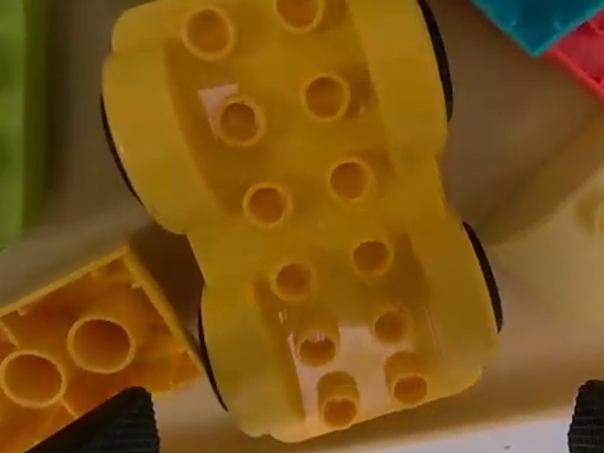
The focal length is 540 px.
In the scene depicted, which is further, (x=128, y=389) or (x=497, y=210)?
(x=497, y=210)

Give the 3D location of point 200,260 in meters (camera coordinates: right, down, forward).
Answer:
(-0.019, 0.006, 0.105)

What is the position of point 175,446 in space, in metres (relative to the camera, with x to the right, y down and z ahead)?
(-0.033, 0.058, 0.147)

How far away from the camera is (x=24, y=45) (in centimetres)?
10.4

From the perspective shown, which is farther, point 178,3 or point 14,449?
point 14,449

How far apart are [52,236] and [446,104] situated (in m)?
0.093

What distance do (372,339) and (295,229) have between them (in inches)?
1.08

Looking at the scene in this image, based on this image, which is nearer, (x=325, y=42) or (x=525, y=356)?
(x=325, y=42)

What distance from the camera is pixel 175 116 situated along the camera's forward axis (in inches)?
3.62

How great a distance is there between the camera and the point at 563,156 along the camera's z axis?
0.401 feet

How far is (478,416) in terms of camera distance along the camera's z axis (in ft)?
0.474

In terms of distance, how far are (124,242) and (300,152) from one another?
4.6 centimetres

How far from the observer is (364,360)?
0.109m

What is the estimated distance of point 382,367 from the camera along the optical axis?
110mm

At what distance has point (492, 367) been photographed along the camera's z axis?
14.2 cm

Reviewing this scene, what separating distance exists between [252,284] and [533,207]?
0.065 m

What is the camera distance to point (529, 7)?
0.094 meters

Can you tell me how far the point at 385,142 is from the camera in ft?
0.318

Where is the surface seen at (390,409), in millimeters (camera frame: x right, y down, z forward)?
(19, 38, 113)

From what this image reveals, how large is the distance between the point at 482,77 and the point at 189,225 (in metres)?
0.072

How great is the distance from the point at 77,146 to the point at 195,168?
0.044 metres
